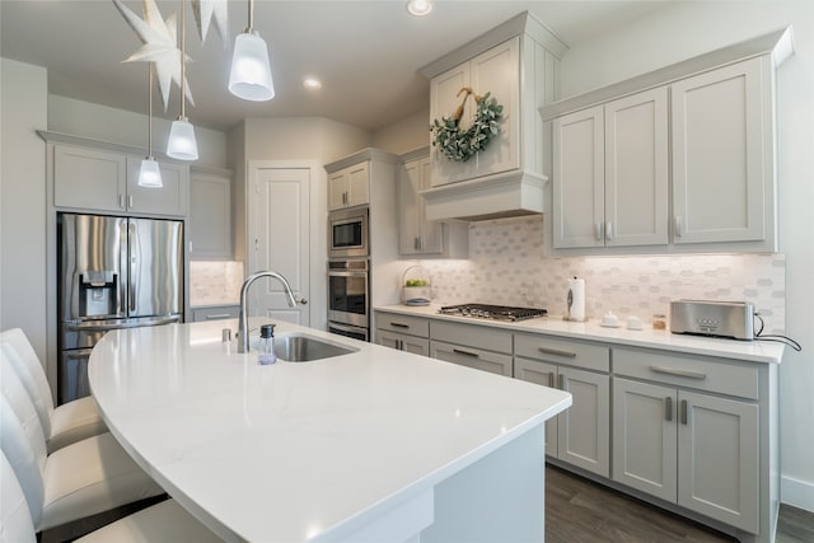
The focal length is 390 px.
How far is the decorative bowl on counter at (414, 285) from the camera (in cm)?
371.5
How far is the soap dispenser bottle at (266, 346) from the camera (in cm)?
163.5
